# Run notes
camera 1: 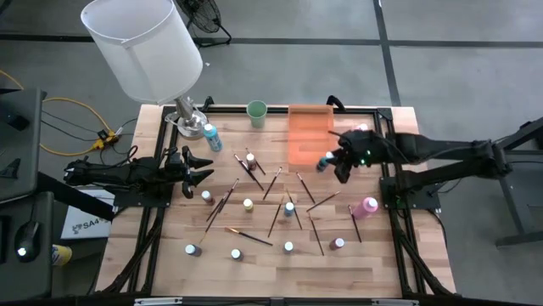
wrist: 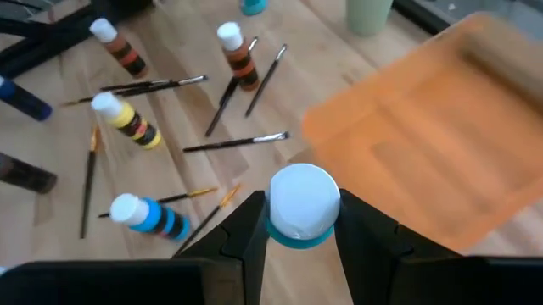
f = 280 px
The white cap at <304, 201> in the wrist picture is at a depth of 0.09 m.
